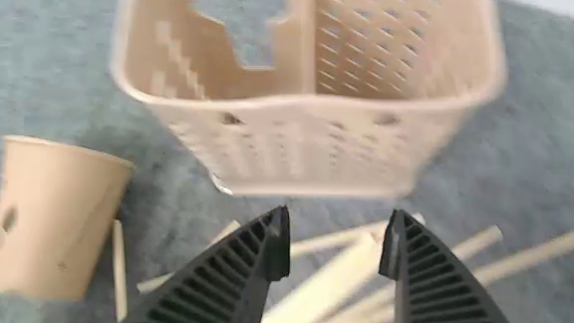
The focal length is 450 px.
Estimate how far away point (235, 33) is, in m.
0.36
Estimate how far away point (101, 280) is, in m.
0.30
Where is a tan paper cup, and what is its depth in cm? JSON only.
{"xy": [59, 190], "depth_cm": 27.0}
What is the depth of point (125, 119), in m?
0.34
